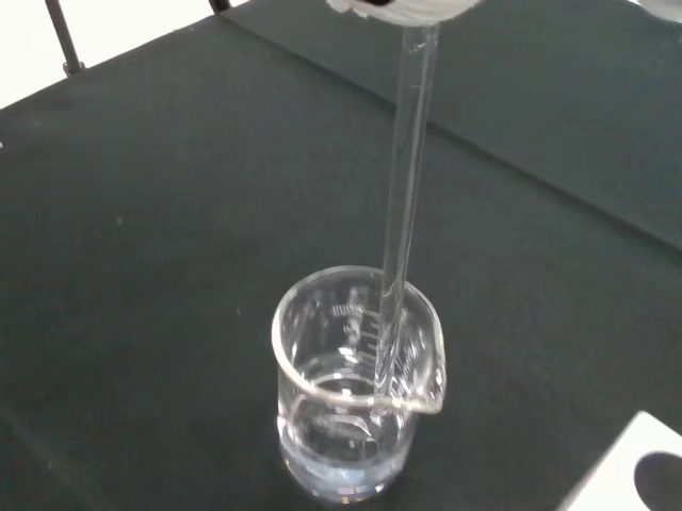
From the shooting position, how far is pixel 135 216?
0.43 metres

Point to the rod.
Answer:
(404, 192)

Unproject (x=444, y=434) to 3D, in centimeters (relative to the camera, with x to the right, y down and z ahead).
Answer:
(5.1, 9.2, 33.4)

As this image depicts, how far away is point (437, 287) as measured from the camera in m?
0.40

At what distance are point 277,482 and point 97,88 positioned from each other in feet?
1.18

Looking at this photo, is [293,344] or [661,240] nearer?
[293,344]

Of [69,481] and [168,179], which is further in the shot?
[168,179]

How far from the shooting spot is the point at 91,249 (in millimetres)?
405

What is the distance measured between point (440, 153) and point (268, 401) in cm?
24.5

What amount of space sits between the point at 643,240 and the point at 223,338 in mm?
286

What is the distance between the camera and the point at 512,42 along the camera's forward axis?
61.8 cm

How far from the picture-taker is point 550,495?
12.44 inches

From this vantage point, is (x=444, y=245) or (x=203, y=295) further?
(x=444, y=245)

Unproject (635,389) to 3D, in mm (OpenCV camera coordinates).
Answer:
(160, 73, 361)

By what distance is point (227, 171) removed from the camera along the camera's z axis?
46.3cm

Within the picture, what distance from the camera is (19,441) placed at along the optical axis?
31.7 centimetres

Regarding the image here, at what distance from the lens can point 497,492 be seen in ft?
1.03

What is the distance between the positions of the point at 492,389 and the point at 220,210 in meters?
0.21
